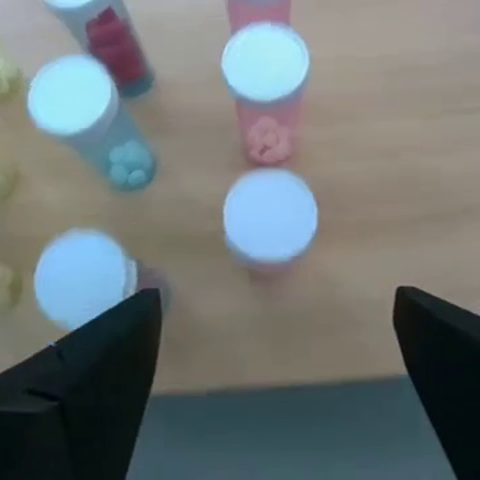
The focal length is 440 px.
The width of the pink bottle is 2.9cm.
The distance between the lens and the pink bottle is 13.4cm.
